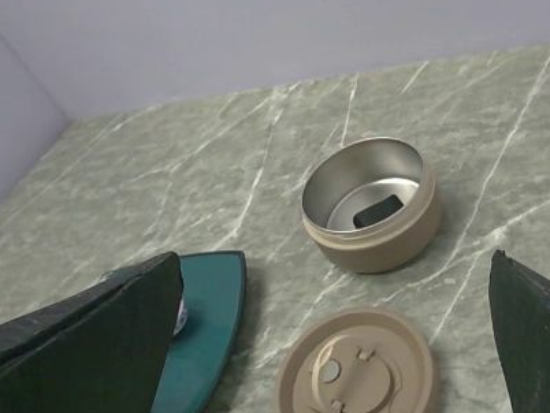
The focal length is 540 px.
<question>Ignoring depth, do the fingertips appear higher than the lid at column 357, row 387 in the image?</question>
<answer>Yes</answer>
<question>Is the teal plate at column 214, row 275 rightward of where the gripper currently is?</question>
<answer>No</answer>
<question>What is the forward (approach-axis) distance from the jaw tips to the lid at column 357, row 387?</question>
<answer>5.3 centimetres</answer>
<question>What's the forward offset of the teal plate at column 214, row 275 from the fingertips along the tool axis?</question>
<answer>17.6 centimetres</answer>
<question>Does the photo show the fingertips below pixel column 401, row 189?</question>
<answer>Yes</answer>
